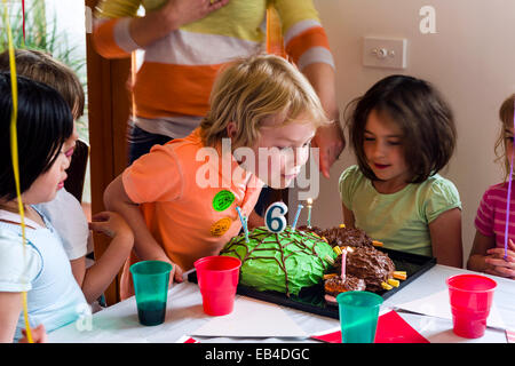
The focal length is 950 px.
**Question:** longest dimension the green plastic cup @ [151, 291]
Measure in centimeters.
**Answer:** close to 9.6 cm

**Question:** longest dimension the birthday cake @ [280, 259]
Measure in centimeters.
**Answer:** close to 18.7 cm

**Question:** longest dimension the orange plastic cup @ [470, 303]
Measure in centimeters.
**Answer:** close to 9.2 cm

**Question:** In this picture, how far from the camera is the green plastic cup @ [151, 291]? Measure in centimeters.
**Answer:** 141.1 cm, roughly.

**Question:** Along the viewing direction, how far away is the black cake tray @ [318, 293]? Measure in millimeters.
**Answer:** Approximately 1526 mm.

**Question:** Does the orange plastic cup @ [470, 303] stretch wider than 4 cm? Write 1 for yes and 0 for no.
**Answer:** 1

